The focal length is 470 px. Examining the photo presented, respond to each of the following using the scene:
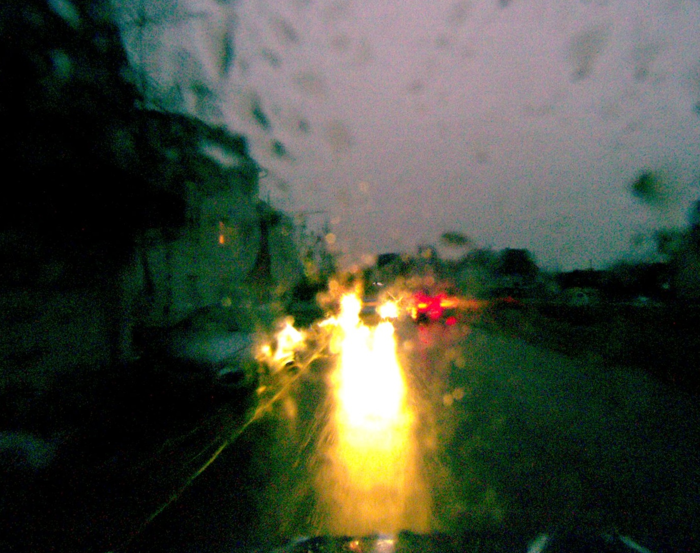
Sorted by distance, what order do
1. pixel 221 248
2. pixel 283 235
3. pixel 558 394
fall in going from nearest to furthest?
pixel 558 394
pixel 221 248
pixel 283 235

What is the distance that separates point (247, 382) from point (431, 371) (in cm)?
450

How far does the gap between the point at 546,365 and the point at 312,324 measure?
9.45 m

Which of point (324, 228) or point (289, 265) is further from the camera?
point (289, 265)

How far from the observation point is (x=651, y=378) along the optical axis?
7850mm

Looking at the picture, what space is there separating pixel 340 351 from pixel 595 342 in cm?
724

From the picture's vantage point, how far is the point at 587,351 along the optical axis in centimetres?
1079

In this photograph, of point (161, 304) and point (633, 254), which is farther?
point (633, 254)

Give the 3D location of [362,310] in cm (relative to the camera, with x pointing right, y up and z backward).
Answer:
(67, -157, -2149)

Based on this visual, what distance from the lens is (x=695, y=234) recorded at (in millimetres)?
41166

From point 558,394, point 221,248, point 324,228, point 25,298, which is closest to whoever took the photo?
point 558,394

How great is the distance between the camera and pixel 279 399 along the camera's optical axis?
7.88 meters

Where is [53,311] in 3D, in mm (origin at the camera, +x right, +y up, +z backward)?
(-5115, -628, -8552)

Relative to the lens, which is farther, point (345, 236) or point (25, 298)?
point (345, 236)

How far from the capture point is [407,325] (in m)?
24.8

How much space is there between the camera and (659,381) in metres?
7.59

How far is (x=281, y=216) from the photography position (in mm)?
31624

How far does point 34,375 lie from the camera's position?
26.3ft

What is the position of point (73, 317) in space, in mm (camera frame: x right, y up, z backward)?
(-5081, -791, -9086)

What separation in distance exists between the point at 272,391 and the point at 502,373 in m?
4.61

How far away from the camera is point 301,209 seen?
1463 inches

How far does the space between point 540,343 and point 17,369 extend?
1221 centimetres

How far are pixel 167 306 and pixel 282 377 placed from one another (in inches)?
342
